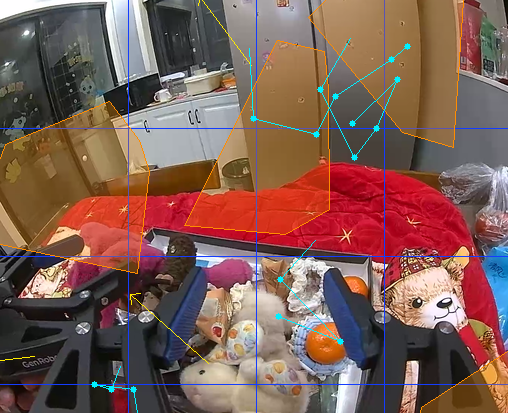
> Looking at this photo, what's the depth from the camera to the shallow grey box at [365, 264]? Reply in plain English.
23.5 cm.
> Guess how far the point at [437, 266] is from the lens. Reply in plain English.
Estimated at 21.3 cm.
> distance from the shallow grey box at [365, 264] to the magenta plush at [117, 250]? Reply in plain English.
I'd say 26.4 cm.
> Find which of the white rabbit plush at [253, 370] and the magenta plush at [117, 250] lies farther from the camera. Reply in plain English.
the magenta plush
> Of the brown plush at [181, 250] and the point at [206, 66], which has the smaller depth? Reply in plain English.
The brown plush at [181, 250], it seems.
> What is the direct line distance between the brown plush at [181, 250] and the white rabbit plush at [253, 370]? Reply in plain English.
About 13.1 cm, straight-line.
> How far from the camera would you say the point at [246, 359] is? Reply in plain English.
14.1 cm.
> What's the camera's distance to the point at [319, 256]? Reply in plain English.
Close to 25.6 cm.
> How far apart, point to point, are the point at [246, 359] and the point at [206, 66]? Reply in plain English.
It comes to 206.8 cm.
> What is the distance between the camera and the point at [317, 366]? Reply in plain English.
Roughly 16.5 cm from the viewpoint.
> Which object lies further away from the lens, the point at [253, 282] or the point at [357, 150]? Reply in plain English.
Probably the point at [357, 150].
